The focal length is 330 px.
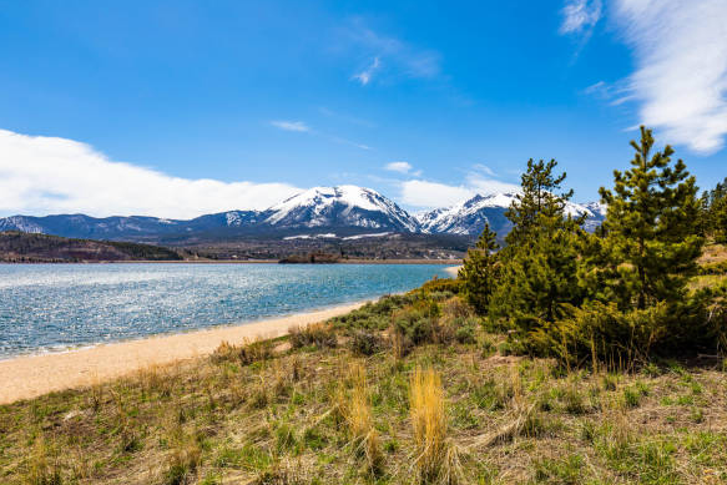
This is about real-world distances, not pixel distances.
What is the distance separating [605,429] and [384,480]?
3.04m

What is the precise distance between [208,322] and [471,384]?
2622cm

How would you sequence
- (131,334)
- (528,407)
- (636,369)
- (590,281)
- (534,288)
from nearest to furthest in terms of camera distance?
(528,407) → (636,369) → (590,281) → (534,288) → (131,334)

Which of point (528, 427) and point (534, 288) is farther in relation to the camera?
point (534, 288)

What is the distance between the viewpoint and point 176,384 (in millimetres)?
10392

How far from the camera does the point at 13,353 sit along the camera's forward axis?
62.6 feet

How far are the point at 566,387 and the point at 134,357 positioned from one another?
769 inches

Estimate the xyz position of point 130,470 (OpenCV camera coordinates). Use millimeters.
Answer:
(-3685, 3625, 5316)

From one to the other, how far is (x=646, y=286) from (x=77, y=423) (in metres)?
13.8

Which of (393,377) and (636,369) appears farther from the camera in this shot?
(393,377)

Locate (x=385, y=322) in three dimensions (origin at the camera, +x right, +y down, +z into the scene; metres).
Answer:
(1.26, 4.38, 17.98)

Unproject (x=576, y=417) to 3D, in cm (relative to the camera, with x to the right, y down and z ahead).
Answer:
(328, 269, 499)

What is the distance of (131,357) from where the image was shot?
17.4 metres

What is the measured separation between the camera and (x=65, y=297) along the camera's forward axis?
148 feet

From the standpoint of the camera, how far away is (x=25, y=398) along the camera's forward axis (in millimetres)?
11162

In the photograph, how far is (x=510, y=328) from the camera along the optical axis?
36.2 ft

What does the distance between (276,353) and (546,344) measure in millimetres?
9801

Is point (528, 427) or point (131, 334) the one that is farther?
point (131, 334)

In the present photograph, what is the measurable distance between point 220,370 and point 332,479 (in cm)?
862

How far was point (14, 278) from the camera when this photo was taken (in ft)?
265

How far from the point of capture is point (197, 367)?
1268 cm

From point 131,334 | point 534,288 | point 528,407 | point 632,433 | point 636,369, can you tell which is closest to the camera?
point 632,433

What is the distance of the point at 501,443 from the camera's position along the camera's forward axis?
15.0ft
